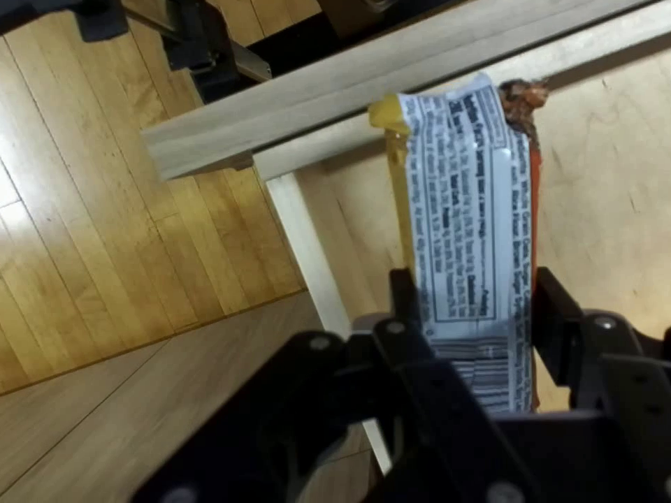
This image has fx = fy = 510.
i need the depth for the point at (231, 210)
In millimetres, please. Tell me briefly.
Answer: The depth is 1035 mm.
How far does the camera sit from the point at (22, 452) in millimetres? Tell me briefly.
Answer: It's 697 mm away.
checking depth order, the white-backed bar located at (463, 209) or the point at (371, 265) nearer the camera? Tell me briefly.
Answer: Pretty sure it's the white-backed bar located at (463, 209).
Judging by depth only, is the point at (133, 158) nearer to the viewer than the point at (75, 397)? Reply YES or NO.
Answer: NO
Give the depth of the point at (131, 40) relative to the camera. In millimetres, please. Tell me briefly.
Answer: I'd estimate 987 mm.
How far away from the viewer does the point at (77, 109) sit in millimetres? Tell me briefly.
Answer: About 1029 mm from the camera.
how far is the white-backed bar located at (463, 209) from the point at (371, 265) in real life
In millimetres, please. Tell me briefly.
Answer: Close to 168 mm.
